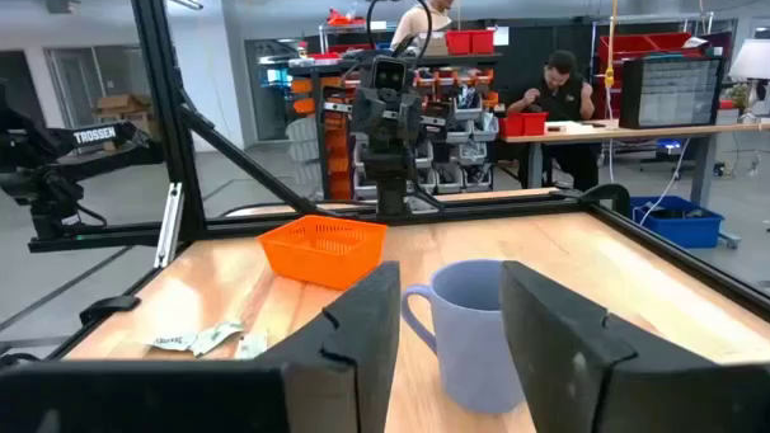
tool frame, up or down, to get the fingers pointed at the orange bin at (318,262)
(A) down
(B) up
A
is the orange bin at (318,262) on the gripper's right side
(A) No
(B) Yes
A
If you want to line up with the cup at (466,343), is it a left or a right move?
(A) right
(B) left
A
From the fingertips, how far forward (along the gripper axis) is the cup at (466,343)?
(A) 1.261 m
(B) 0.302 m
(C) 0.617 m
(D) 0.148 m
D
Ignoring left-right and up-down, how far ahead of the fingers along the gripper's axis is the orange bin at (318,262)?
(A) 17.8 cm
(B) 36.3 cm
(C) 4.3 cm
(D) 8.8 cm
B
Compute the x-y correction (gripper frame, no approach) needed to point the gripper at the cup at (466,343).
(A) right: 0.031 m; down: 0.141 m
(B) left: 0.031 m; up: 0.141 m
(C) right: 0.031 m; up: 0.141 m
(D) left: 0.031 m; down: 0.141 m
A
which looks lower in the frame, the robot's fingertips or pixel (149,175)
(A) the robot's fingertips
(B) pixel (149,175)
A
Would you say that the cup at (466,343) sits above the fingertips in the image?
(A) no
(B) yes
A
